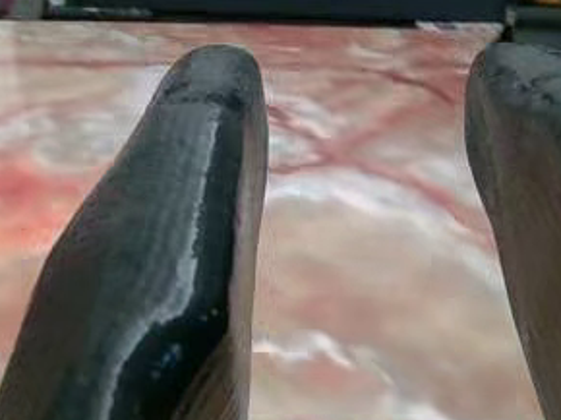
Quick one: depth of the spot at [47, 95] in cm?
61.8
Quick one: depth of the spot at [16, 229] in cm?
42.9
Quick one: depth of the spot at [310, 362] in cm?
33.8
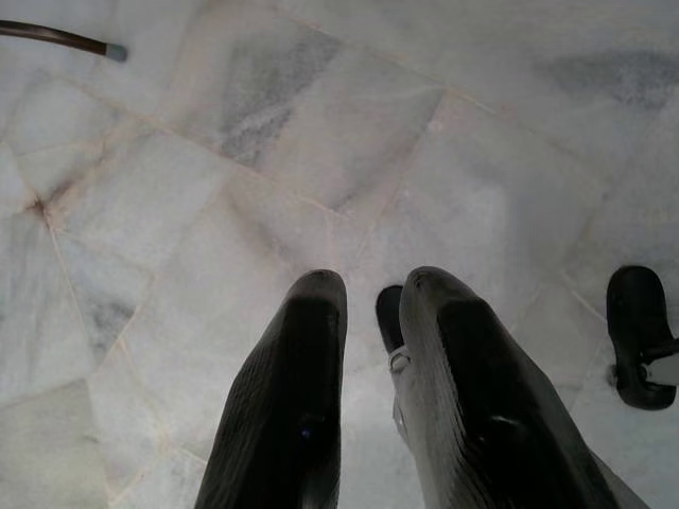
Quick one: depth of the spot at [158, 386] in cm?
74.0
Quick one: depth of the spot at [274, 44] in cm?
72.3
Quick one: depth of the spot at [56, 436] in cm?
77.3
